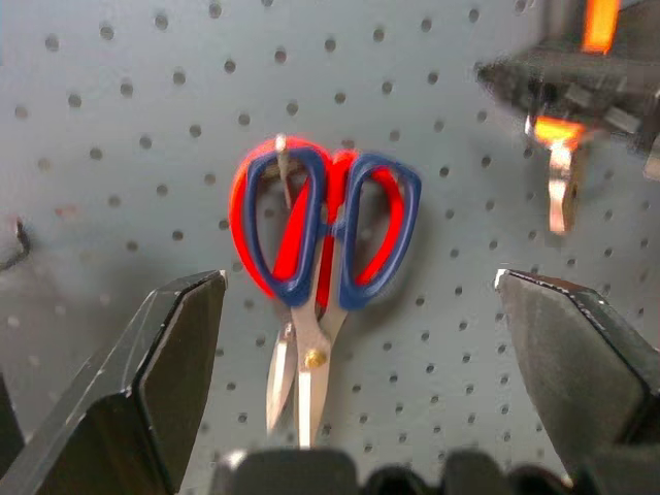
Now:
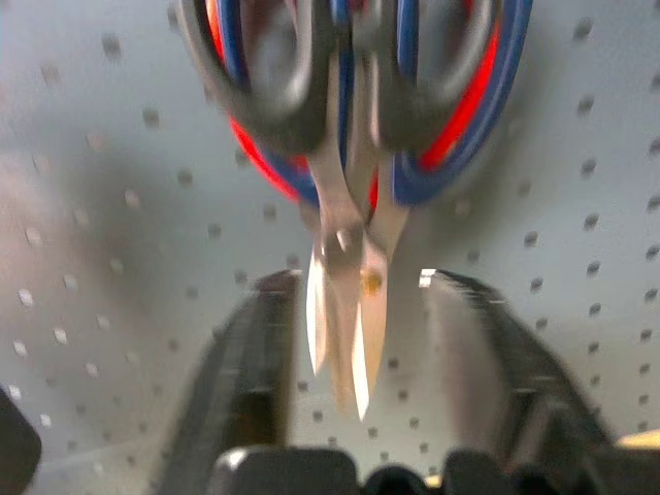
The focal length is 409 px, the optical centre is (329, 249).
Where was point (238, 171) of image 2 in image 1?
[233, 275]
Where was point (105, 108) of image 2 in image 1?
[148, 226]
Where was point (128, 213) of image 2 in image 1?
[144, 297]
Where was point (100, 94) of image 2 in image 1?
[147, 216]
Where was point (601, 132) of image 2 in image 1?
[465, 270]
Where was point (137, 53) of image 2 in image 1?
[180, 195]
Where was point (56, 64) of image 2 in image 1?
[121, 195]
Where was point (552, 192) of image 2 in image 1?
[437, 304]
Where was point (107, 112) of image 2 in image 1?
[148, 228]
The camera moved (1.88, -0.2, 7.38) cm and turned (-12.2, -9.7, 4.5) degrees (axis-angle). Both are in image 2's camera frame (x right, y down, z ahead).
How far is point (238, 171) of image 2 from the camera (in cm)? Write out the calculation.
Match in image 1: (233, 275)
Lens distortion: small
Without the rotation = (233, 275) rotated by (12.2, 9.7, -4.5) degrees = (303, 192)
Parallax in x = 303 - 238 = 65 px
Pixels from centre = 303 - 329 = -26 px
Depth = (focal length × move right - pixels from centre × move ahead) / parallax = (409 × 1.88 - (-26) × 7.38) / 65 = (768.92 - (-191.88)) / 65 = 960.8 / 65 = 14.8 cm
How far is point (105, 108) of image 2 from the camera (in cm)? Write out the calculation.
Match in image 1: (148, 226)
Lens distortion: small
Without the rotation = (148, 226) rotated by (12.2, 9.7, -4.5) degrees = (217, 152)
Parallax in x = 217 - 105 = 112 px
Pixels from centre = 217 - 329 = -112 px
Depth = (focal length × move right - pixels from centre × move ahead) / parallax = (409 × 1.88 - (-112) × 7.38) / 112 = (768.92 - (-826.56)) / 112 = 1595.48 / 112 = 14.2 cm
